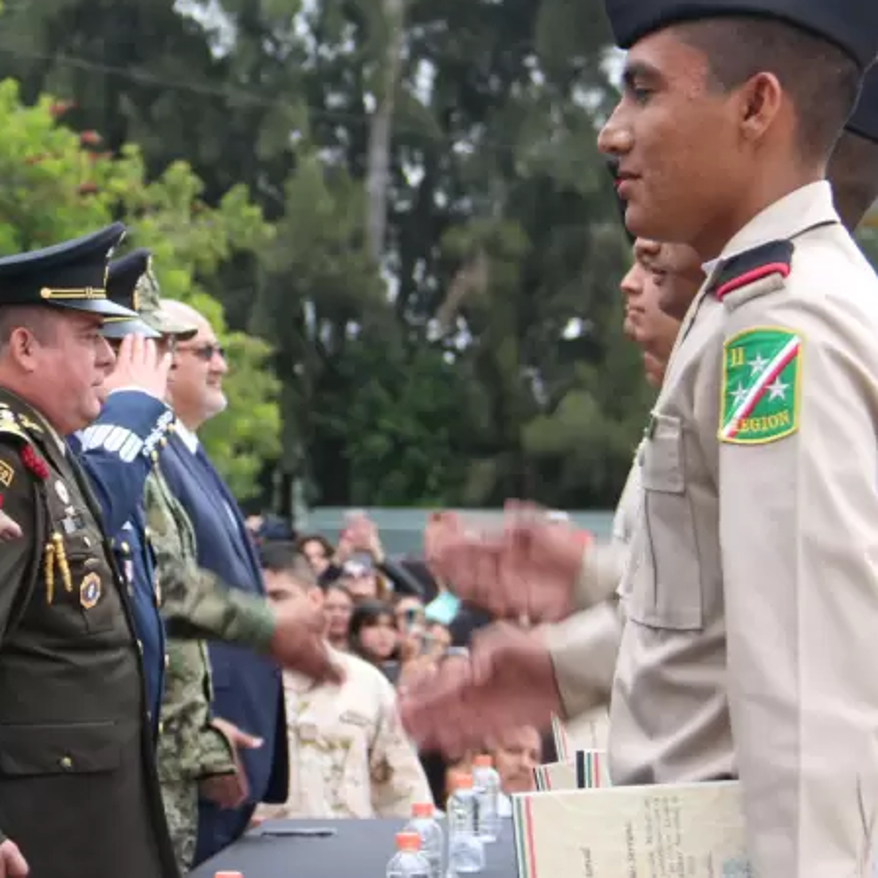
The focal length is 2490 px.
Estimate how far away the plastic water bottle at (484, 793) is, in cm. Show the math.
Endpoints: (483, 754), (491, 841)
Real size ≈ 22.8 cm
Apparent size = √((491 − 483)² + (841 − 754)²) = 87 px
Depth = focal length × real size / apparent size = 2490 × 22.8 / 87 = 652.6 cm
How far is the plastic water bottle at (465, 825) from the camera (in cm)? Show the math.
Endpoints: (468, 774), (469, 873)
Real size ≈ 23.0 cm
Apparent size = √((469 − 468)² + (873 − 774)²) = 99 px
Depth = focal length × real size / apparent size = 2490 × 23.0 / 99 = 578.5 cm
